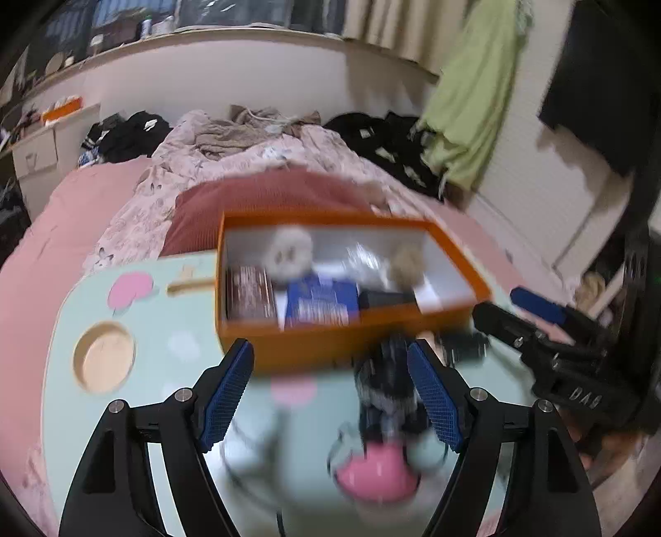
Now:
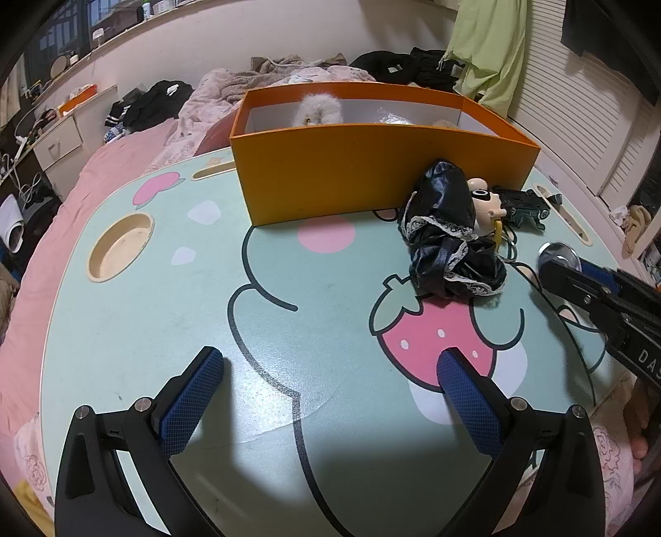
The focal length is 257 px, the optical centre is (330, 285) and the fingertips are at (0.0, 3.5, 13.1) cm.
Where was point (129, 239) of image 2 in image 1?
[109, 346]
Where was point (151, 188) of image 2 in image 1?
[126, 291]
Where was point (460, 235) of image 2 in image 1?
[399, 412]
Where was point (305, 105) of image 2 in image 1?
[279, 242]
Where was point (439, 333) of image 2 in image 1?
[378, 471]
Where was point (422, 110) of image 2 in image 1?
[388, 238]
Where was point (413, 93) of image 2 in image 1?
[382, 222]
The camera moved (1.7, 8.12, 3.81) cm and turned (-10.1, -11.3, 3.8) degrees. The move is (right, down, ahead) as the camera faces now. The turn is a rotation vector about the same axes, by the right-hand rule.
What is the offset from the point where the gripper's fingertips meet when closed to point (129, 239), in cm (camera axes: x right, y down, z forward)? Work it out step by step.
Match in image 1: (109, 346)
Lens distortion: too large to triangulate
Depth by eye ≈ 17.3 cm
Right of the camera ≈ -17.8 cm
Down from the camera ≈ -4.1 cm
From the fingertips = (right, down, depth) − fingertips = (-17.8, -4.1, 17.3) − (0.0, 3.5, 13.1) = (-17.8, -7.6, 4.2) cm
Between the fingers? no
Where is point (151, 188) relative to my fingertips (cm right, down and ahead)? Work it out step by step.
Match in image 1: (126, 291)
Lens distortion: too large to triangulate
Depth by eye ≈ 20.9 cm
Right of the camera ≈ -19.0 cm
Down from the camera ≈ -10.2 cm
From the fingertips = (right, down, depth) − fingertips = (-19.0, -10.2, 20.9) − (0.0, 3.5, 13.1) = (-19.0, -13.7, 7.8) cm
Between the fingers? no
